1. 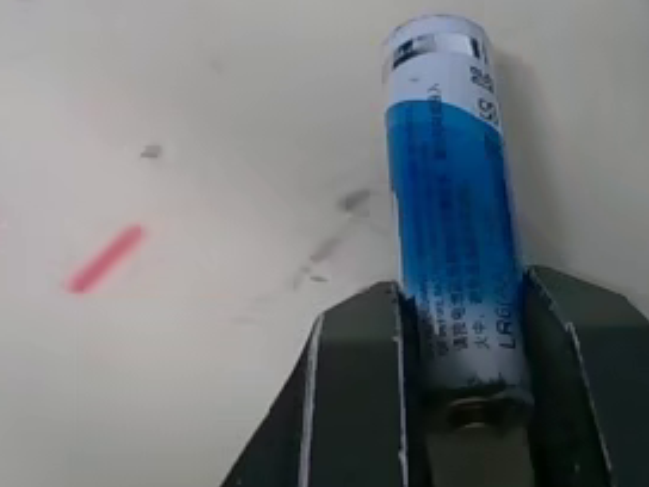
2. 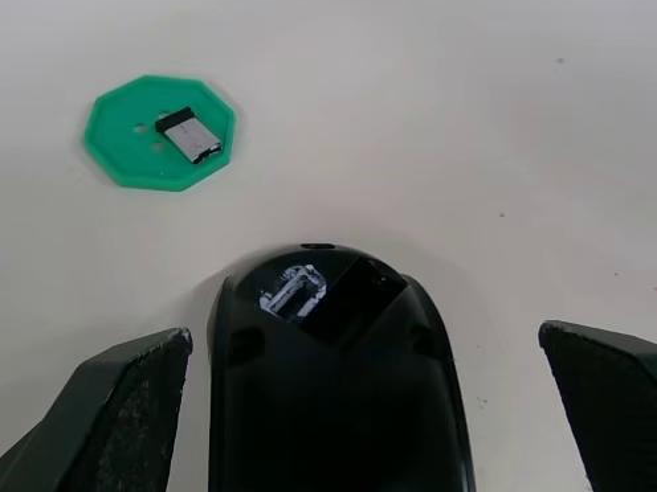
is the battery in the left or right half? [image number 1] Right.
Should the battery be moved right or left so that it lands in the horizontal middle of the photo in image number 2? Right.
